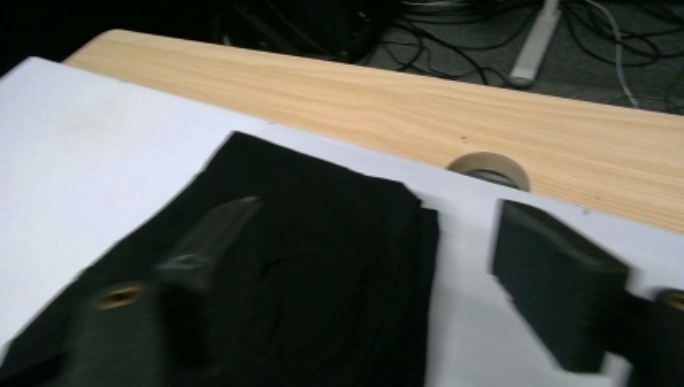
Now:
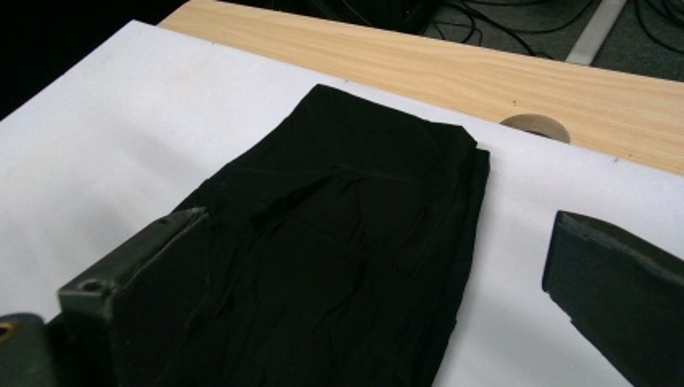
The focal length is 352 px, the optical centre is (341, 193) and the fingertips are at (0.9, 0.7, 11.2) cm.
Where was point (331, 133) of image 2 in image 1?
[249, 192]
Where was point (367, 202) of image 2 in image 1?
[289, 291]
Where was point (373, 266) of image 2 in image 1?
out of view
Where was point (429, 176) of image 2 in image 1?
[366, 250]
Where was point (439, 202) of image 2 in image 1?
[380, 287]
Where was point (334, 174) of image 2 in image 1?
[250, 252]
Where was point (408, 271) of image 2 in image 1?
out of view
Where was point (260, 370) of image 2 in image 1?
out of view
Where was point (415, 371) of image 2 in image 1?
out of view
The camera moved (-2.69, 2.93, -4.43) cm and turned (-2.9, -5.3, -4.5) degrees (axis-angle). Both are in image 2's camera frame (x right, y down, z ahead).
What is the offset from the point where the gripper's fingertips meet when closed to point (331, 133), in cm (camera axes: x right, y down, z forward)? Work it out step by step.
Same point in image 1: (249, 192)
Lens distortion: small
Corrected for the turn = (249, 192) rotated by (2.9, 5.3, 4.5) degrees = (284, 169)
Disparity in x = 284 − 331 = -47 px
Pixels from centre = 284 − 341 = -57 px
Depth = (focal length × move right − pixels from centre × move ahead) / disparity = (352 × (-2.69) − (-57) × (-4.43)) / (-47) = (-946.88 − 252.51) / (-47) = -1199.39 / (-47) = 25.5 cm
Right of the camera = (x − centre x) × depth / focal length = (331 − 341) × 25.5 / 352 = -0.7 cm
Down from the camera = (y − centre y) × depth / focal length = (133 − 193) × 25.5 / 352 = -4.3 cm
From the fingertips = (right, down, depth) − fingertips = (-0.7, -4.3, 25.5) − (0.9, 0.7, 11.2) = (-1.6, -5.0, 14.3) cm
Would closing now pinch that exact spot? no
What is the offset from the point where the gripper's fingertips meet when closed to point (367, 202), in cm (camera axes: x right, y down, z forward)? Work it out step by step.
Same point in image 1: (289, 291)
Lens distortion: small
Corrected for the turn = (289, 291) rotated by (2.9, 5.3, 4.5) degrees = (316, 268)
Disparity in y = 268 − 202 = 66 px
Pixels from centre = 268 − 193 = 75 px
Depth = (focal length × move down − pixels from centre × move ahead) / disparity = (352 × 2.93 − 75 × (-4.43)) / 66 = (1031.36 − (-332.25)) / 66 = 1363.61 / 66 = 20.7 cm
Right of the camera = (x − centre x) × depth / focal length = (367 − 341) × 20.7 / 352 = 1.5 cm
Down from the camera = (y − centre y) × depth / focal length = (202 − 193) × 20.7 / 352 = 0.5 cm
From the fingertips = (right, down, depth) − fingertips = (1.5, 0.5, 20.7) − (0.9, 0.7, 11.2) = (0.6, -0.2, 9.5) cm
Would closing now pinch that exact spot? no
